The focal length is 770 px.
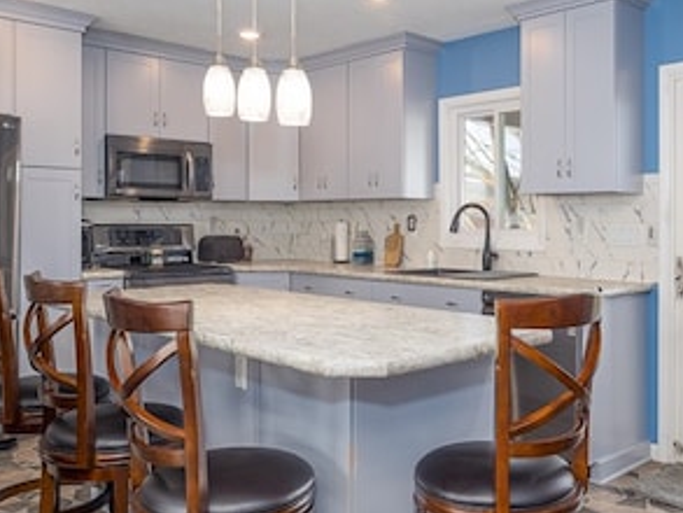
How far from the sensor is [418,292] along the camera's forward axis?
14.5 ft

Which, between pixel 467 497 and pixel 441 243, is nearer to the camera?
pixel 467 497

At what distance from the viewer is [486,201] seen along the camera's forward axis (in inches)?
198

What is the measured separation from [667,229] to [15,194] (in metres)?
3.46

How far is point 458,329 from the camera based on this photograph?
2159 millimetres

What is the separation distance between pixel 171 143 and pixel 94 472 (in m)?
3.55

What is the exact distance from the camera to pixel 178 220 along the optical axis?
607 centimetres

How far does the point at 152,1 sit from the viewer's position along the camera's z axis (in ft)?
14.9

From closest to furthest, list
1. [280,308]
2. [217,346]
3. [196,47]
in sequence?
[217,346], [280,308], [196,47]

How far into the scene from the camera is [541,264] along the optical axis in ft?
15.1

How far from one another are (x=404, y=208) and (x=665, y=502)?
9.47 ft

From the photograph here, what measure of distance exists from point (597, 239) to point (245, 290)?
79.6 inches

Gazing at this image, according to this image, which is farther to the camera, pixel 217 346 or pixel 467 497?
pixel 217 346

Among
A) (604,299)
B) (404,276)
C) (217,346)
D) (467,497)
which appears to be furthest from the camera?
(404,276)

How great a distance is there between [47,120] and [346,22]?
1.80m

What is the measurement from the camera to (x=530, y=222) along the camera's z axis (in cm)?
473

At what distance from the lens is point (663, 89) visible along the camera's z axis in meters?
3.89

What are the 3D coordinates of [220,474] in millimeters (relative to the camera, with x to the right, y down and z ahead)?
(-282, 518, 1850)

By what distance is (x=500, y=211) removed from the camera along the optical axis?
4932 millimetres

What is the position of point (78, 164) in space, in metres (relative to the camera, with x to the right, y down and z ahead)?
(-1.51, -0.52, 4.82)

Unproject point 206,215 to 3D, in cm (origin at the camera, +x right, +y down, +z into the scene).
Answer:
(-102, -30, 624)

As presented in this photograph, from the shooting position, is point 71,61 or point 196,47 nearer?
point 71,61

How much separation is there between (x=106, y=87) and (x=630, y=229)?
3.42 meters
